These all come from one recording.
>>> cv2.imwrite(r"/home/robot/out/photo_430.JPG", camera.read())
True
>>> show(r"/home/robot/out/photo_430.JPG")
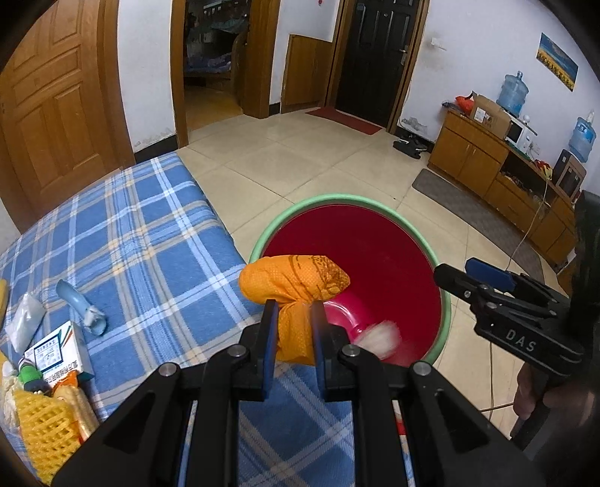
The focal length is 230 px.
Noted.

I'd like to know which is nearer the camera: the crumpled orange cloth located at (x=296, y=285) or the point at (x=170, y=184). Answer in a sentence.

In this photo, of the crumpled orange cloth located at (x=296, y=285) and the point at (x=170, y=184), the one closer to the camera is the crumpled orange cloth located at (x=296, y=285).

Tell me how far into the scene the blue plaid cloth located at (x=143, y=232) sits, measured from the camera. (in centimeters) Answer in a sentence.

From the look of it, the blue plaid cloth located at (x=143, y=232) is 20.7 cm from the camera.

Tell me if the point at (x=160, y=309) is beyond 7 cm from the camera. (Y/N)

Y

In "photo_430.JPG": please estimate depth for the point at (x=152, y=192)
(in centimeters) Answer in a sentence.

From the look of it, the point at (x=152, y=192) is 24.9 cm from the camera.

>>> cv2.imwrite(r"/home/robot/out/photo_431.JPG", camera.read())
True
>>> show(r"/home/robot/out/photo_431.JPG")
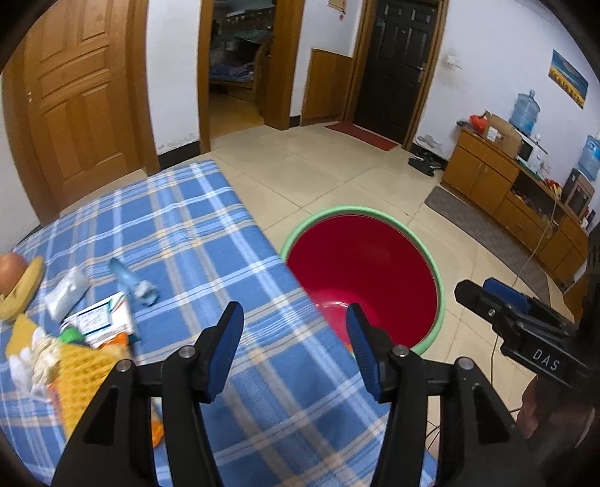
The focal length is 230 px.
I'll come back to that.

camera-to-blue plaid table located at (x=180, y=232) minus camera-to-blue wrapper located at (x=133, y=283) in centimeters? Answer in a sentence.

The camera's distance to the blue plaid table located at (x=180, y=232) is greater than its distance to the blue wrapper located at (x=133, y=283) by 6.7 cm.

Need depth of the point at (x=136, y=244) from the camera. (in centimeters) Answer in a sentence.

The range from the camera to the point at (x=136, y=244) is 24.2 cm.

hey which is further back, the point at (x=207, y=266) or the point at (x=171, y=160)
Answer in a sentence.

Between the point at (x=171, y=160) and the point at (x=207, y=266), the one that lies farther from the camera is the point at (x=171, y=160).

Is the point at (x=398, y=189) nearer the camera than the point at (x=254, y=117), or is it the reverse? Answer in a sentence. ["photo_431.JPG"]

Out of the point at (x=398, y=189) and the point at (x=254, y=117), closest to the camera is the point at (x=398, y=189).

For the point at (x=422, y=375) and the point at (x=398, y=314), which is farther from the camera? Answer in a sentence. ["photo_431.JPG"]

Of the pair the point at (x=422, y=375) and the point at (x=398, y=314), the one farther out is the point at (x=398, y=314).

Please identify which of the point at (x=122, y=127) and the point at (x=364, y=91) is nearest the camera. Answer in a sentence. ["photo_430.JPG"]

For the point at (x=122, y=127) versus the point at (x=364, y=91), closer to the camera is the point at (x=122, y=127).

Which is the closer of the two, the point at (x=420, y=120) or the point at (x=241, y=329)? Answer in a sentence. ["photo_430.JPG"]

Out of the point at (x=420, y=120) and the point at (x=241, y=329), closest to the camera is the point at (x=241, y=329).

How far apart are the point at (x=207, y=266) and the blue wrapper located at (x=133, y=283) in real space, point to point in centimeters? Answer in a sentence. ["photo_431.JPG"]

From the point at (x=207, y=266) to the blue wrapper located at (x=133, y=283) it is 8.7 cm.

